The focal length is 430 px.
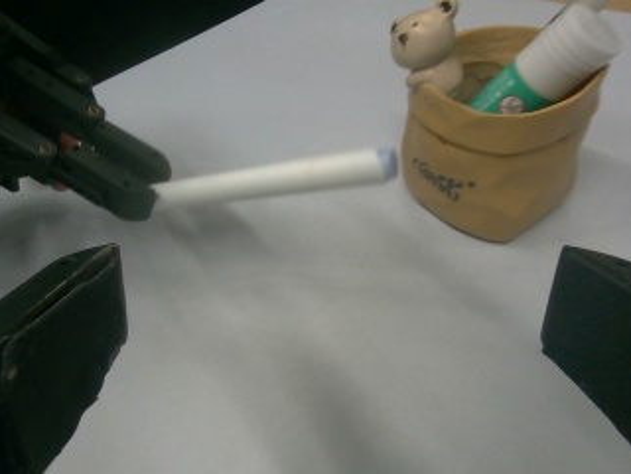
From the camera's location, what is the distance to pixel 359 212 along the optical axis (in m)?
0.256

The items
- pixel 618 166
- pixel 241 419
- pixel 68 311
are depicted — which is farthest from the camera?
pixel 618 166

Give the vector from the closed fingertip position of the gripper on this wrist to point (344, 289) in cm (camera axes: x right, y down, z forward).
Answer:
(1.2, 2.0, 10.8)

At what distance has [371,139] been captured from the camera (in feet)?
0.984

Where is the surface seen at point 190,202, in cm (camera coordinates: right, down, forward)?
(-5.4, -1.5, 18.1)

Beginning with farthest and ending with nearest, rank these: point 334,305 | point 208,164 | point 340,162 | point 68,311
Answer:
point 208,164
point 334,305
point 340,162
point 68,311

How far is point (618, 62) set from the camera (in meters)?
0.301

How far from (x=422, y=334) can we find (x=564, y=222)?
9.6cm

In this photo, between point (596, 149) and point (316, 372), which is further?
point (596, 149)

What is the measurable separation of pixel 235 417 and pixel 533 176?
0.166 meters

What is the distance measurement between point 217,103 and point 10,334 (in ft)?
1.166

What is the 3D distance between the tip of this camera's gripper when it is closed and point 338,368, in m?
0.097

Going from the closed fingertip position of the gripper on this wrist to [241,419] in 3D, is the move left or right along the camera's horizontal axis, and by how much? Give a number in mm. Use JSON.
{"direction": "left", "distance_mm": 34}

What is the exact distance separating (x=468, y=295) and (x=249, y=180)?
4.57 inches

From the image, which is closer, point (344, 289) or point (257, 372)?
point (257, 372)

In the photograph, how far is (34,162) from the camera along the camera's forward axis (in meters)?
0.170

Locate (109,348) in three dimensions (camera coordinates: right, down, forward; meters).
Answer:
(-0.038, 0.021, 0.077)

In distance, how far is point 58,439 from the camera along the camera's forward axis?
6.3 cm

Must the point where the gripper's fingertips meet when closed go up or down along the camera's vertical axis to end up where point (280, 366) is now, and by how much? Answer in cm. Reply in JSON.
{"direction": "down", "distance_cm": 5.4}

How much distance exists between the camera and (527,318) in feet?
0.631

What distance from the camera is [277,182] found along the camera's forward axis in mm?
159

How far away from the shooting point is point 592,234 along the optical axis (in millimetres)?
215

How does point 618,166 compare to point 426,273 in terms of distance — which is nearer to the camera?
point 426,273

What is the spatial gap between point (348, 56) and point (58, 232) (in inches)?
11.15

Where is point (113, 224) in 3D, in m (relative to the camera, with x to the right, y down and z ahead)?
(-0.144, -0.009, 0.297)

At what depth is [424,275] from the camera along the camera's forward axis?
0.715 feet

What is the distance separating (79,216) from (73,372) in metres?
0.283
